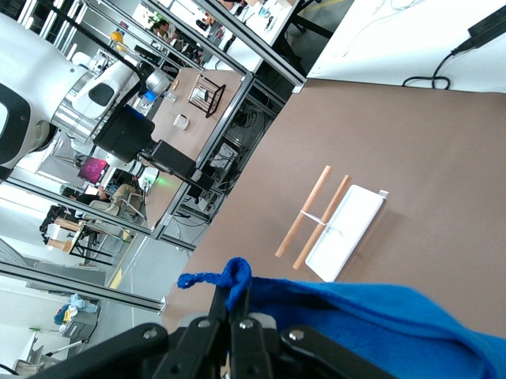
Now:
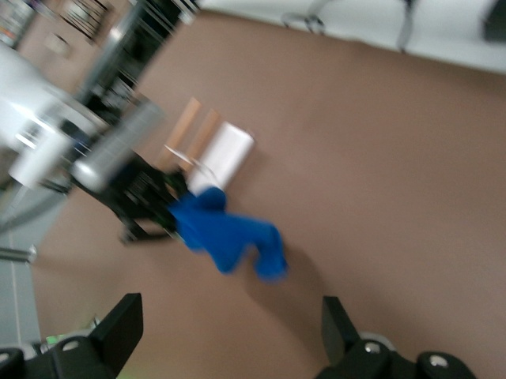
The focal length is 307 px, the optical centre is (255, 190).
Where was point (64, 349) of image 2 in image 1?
on the gripper
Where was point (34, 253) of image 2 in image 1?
[165, 304]
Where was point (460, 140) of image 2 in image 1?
out of view
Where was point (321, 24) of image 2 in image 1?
[448, 82]
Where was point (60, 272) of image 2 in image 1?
hidden
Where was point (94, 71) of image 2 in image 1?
[211, 140]
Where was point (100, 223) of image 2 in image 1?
hidden
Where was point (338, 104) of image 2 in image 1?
[485, 161]
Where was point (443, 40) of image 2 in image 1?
out of view
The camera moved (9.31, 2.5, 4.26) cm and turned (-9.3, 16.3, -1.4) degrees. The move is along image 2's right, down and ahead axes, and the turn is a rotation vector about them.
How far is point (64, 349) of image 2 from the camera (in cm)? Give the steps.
Same point in image 1: it moves with the camera, so can't triangulate
Depth by eye ~ 10.2 cm
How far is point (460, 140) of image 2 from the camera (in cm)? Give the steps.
Same point in image 1: out of view, so can't triangulate
Depth by eye ~ 45.3 cm
